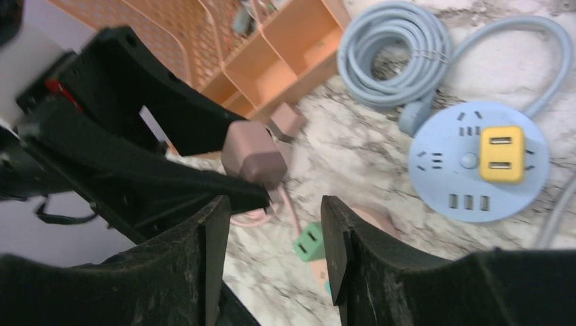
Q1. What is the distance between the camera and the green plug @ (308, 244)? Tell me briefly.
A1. Estimated at 30.6 centimeters.

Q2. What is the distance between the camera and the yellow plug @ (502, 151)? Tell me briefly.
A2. Estimated at 20.7 centimeters.

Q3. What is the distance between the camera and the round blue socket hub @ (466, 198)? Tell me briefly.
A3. Estimated at 25.9 centimeters.

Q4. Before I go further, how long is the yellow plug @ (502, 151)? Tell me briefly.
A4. Best guess, 4.0 centimeters.

